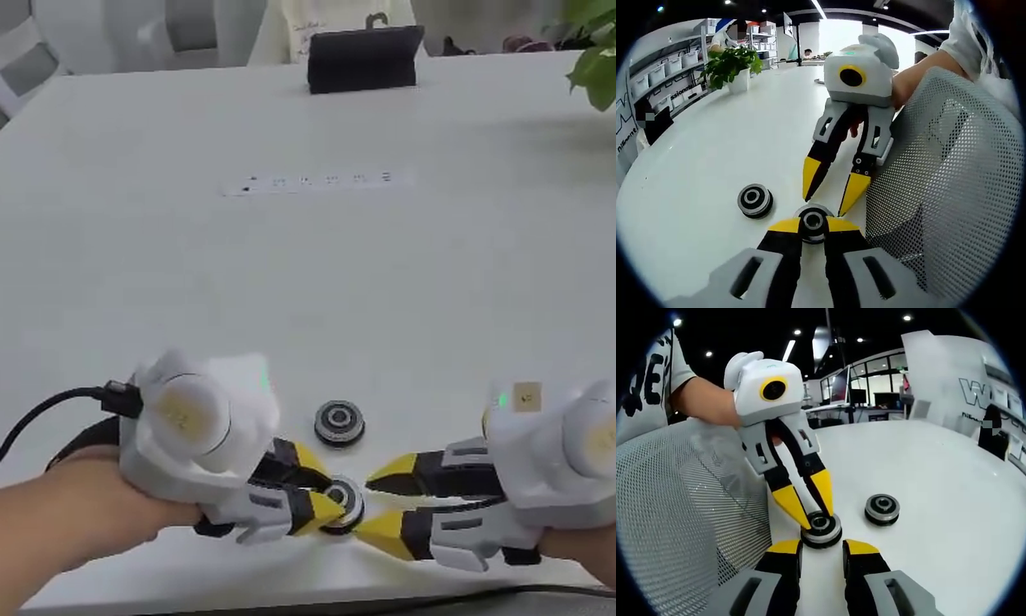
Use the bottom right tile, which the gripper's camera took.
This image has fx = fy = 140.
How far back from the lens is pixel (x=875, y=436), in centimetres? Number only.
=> 47.2
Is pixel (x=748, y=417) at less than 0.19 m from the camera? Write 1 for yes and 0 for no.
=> 1
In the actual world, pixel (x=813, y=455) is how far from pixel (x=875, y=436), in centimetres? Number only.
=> 40.0
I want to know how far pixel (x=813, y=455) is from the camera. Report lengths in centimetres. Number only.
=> 14.4
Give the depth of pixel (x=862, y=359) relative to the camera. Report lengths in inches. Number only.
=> 118.8
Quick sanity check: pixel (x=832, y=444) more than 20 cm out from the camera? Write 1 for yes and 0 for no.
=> 1
